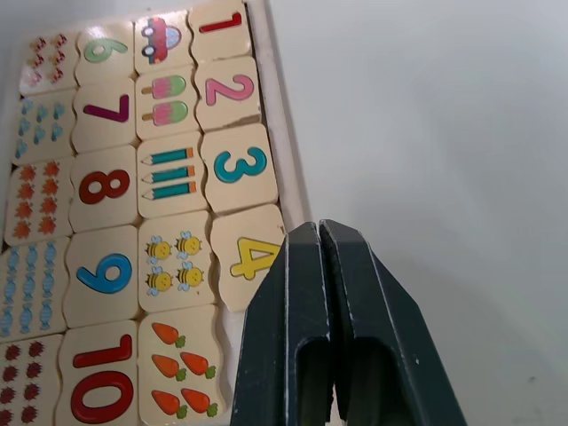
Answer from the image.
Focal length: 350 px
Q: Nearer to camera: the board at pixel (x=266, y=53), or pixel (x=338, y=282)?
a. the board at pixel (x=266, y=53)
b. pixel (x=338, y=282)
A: b
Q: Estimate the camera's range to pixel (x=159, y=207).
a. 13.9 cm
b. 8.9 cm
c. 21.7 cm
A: a
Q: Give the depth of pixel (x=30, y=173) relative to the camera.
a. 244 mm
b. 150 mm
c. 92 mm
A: b
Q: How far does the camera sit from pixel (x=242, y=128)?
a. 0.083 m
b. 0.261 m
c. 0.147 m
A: c
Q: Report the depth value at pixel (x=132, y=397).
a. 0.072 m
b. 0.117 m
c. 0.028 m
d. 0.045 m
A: b
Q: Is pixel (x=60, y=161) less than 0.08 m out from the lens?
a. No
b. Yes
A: a
